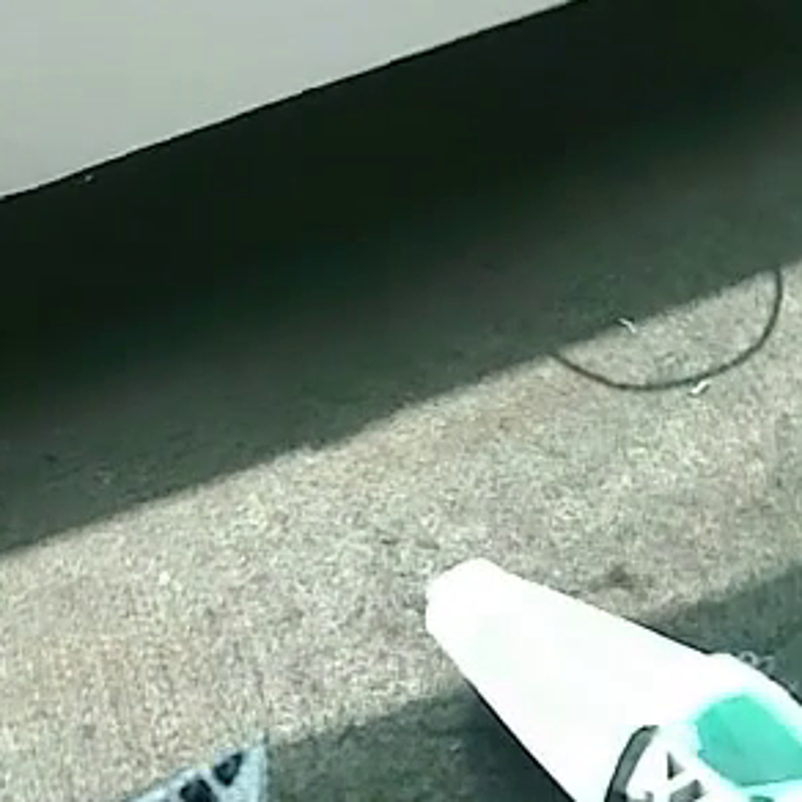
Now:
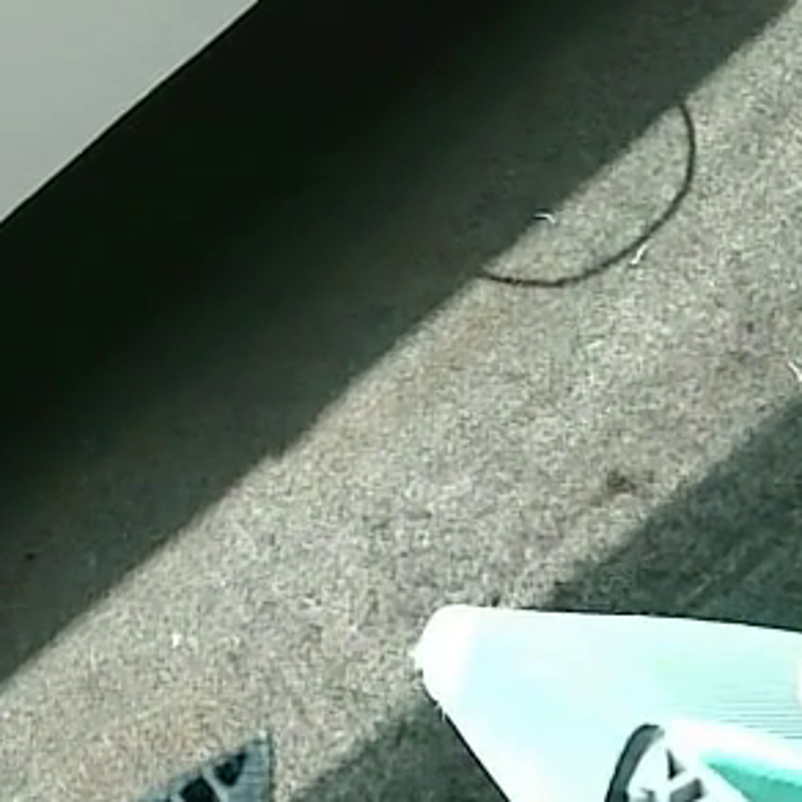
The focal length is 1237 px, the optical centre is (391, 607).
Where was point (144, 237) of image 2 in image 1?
[258, 214]
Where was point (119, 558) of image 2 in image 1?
[133, 488]
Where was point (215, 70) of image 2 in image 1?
[374, 95]
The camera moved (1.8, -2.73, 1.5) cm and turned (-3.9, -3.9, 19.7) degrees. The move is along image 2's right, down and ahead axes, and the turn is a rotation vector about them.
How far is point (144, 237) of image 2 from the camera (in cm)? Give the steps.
Match in image 1: (258, 214)
Lens distortion: small
Without the rotation = (258, 214) rotated by (3.9, 3.9, -19.7) degrees = (198, 180)
Parallax in y = 180 − 237 = -57 px
Pixels from centre = 180 − 607 = -427 px
Depth = (focal length × move down − pixels from centre × move ahead) / parallax = (1237 × (-2.73) − (-427) × 1.5) / (-57) = (-3377.01 − (-640.5)) / (-57) = -2736.51 / (-57) = 48.0 cm
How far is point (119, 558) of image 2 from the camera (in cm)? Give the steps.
Match in image 1: (133, 488)
Lens distortion: small
Without the rotation = (133, 488) rotated by (3.9, 3.9, -19.7) degrees = (178, 486)
Parallax in y = 486 − 558 = -72 px
Pixels from centre = 486 − 607 = -121 px
Depth = (focal length × move down − pixels from centre × move ahead) / parallax = (1237 × (-2.73) − (-121) × 1.5) / (-72) = (-3377.01 − (-181.5)) / (-72) = -3195.51 / (-72) = 44.4 cm
